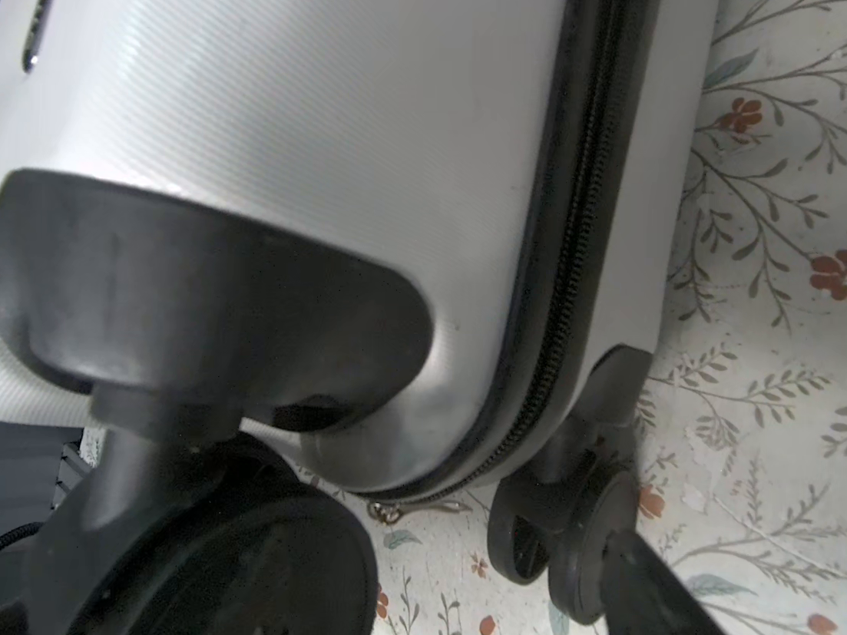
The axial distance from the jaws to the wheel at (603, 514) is 75 mm.
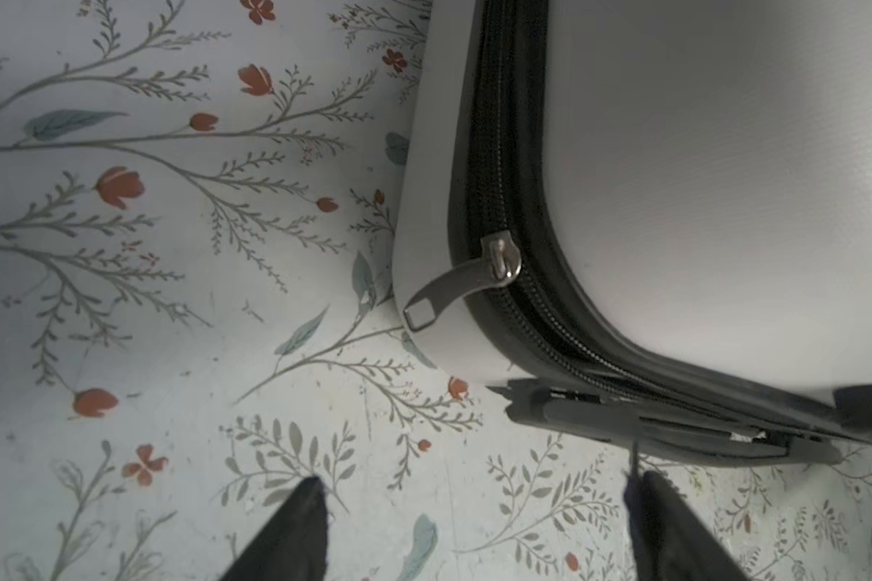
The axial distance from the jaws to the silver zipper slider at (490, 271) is 62 mm.
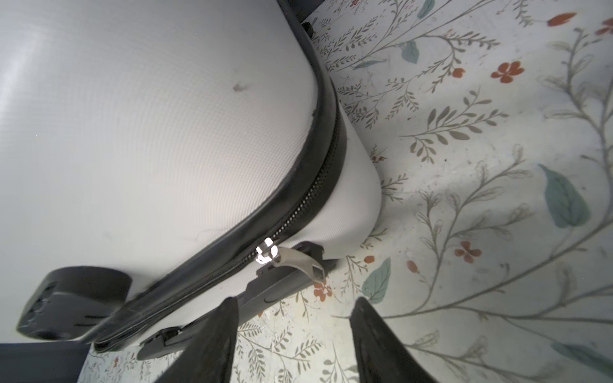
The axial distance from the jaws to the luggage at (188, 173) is 8 mm.
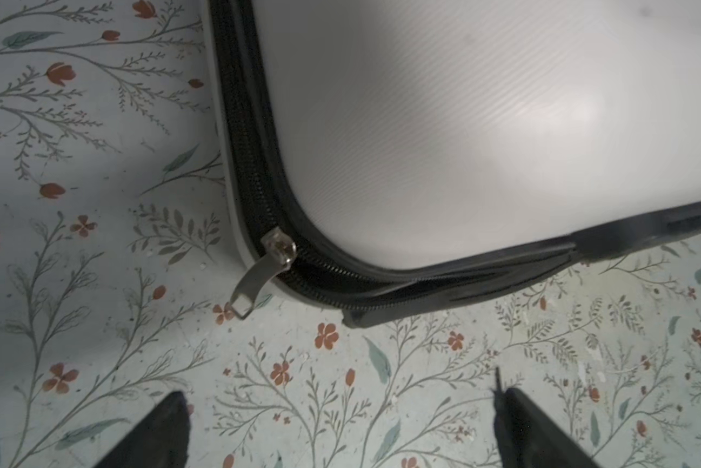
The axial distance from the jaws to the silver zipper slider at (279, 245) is 54 mm.
